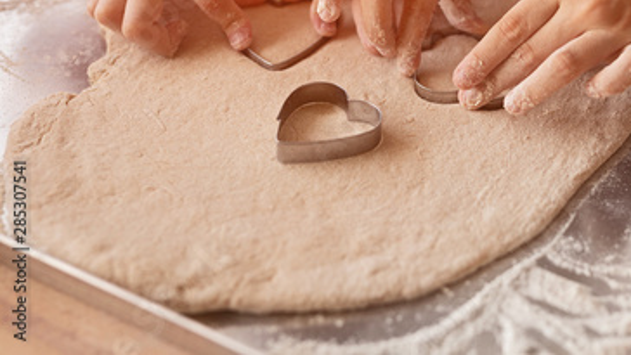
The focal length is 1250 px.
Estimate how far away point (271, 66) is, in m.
0.729
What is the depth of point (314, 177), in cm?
66.0
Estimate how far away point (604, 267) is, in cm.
63.3
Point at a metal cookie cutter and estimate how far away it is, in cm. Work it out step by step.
Location: (328, 144)
Edge pixels: (278, 130), (380, 120)
Size in the image = √((380 − 278)² + (130 − 120)²) = 102 px
Actual size ≈ 5.5 cm
Distance from the camera = focal length × actual size ÷ size in the image = 1250 × 5.5 ÷ 102 = 67.4 cm
